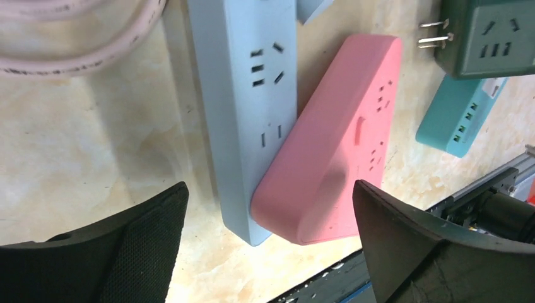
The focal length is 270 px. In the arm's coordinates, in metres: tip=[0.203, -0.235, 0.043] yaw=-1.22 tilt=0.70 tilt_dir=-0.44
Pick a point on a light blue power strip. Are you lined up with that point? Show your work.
Light blue power strip: at (465, 97)
Spot straight below the gripper: (271, 186)
Error right in the picture ≈ 0.203 m
Error up in the picture ≈ 0.027 m
Picture right, in the arm's axes = (cos(yaw), sin(yaw)) = (cos(-1.22), sin(-1.22)) = (0.344, -0.939)
Picture up, in the arm's axes = (-sin(yaw), cos(yaw)) = (0.939, 0.344)
Move = error right × picture right + error up × picture up = 0.203 × (0.344, -0.939) + 0.027 × (0.939, 0.344) = (0.095, -0.181) m
Goal = tip + move = (0.203, -0.235) + (0.095, -0.181) = (0.298, -0.416) m
Distance to move = √(0.095² + (-0.181)²) = 0.204 m
Lined up (within 0.02 m)? 0.204 ≥ 0.02, so no
